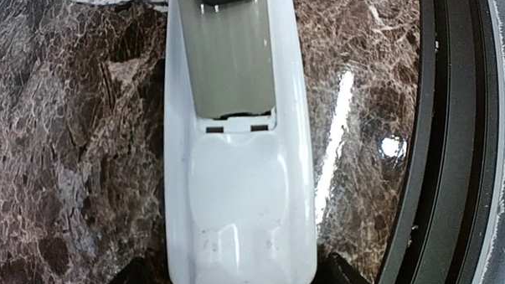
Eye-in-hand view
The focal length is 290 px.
How far away does the thin grey back cover at pixel (224,59) sit from the point where this was shot in inches? No need to be exact. Reply in plain English.
Answer: Measured from the camera, the thin grey back cover at pixel (224,59) is 3 in away.
Depth reading at the white remote control at pixel (242,202) in inches? No need to be exact. Reply in plain English.
Answer: The distance between the lens and the white remote control at pixel (242,202) is 3 in.
If the jaws kept going straight ahead, would they pass within 2 in of the white remote control at pixel (242,202)? Yes or no?
Answer: Yes.
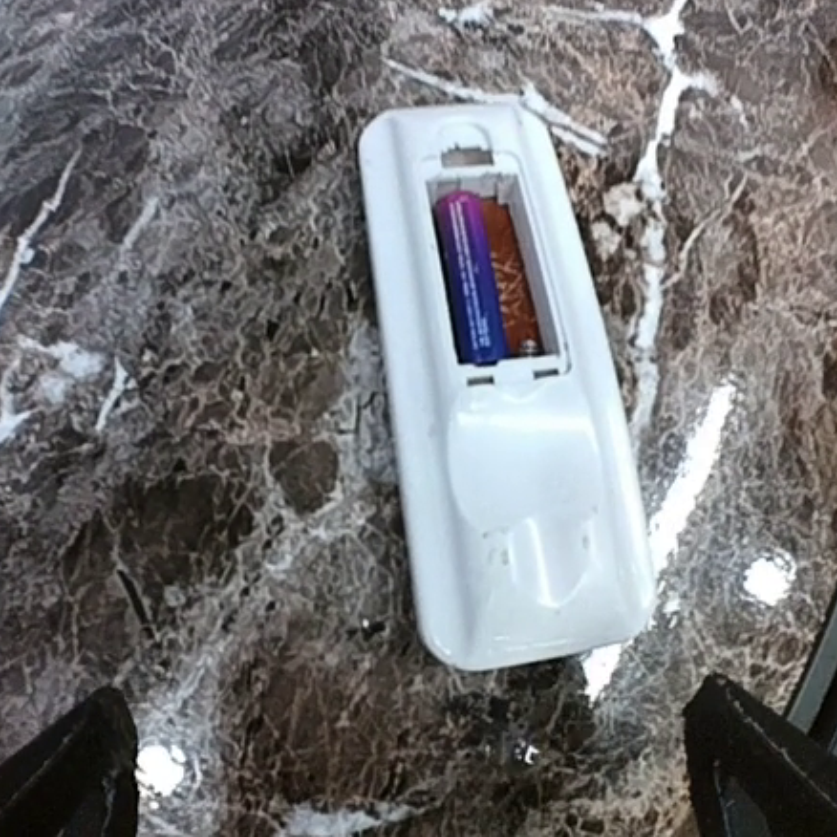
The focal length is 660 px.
How far away does the remote control at pixel (501,379) sit from the point where this was shot in inches? No need to be exact. Reply in plain English.
Answer: Measured from the camera, the remote control at pixel (501,379) is 5 in away.
